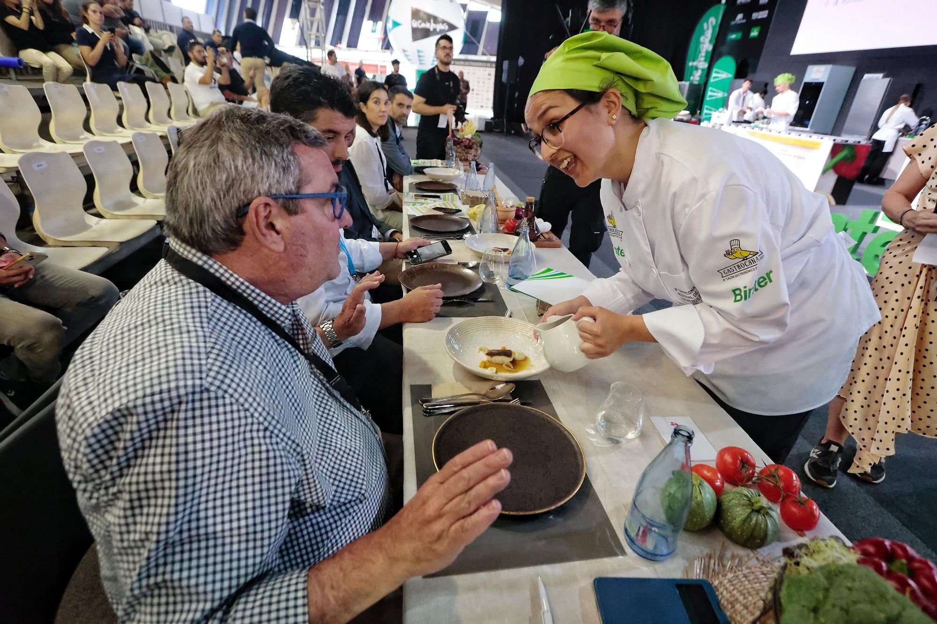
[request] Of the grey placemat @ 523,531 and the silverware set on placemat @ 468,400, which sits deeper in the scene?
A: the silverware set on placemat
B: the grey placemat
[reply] A
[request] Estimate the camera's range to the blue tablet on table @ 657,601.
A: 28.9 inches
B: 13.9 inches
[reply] A
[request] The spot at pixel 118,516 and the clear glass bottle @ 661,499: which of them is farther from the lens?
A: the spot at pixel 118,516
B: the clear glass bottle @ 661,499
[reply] B
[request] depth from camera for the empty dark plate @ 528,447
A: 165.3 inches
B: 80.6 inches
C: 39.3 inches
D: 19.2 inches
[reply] C
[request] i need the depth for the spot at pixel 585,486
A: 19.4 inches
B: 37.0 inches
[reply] B
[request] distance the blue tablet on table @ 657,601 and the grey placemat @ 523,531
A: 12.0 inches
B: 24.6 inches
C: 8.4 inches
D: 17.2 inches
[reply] C
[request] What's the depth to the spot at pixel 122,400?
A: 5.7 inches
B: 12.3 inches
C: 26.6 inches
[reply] C
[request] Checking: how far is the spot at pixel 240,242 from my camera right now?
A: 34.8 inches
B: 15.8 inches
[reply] A
